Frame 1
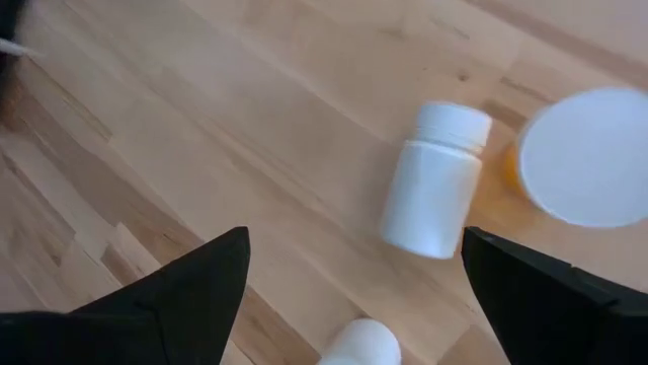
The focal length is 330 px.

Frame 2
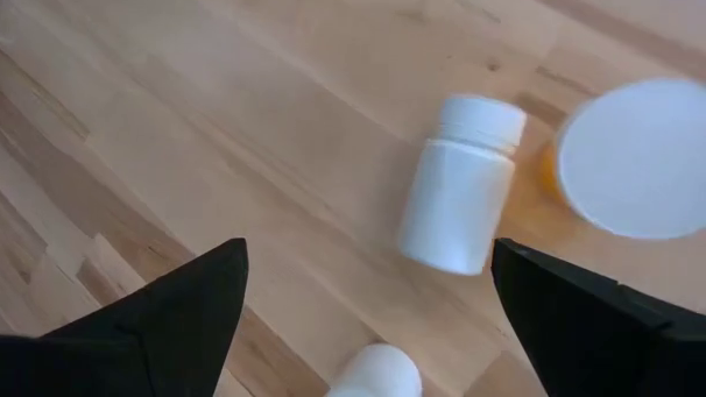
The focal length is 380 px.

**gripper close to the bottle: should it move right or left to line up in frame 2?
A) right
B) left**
A)

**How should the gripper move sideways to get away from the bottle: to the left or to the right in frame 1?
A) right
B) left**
B)

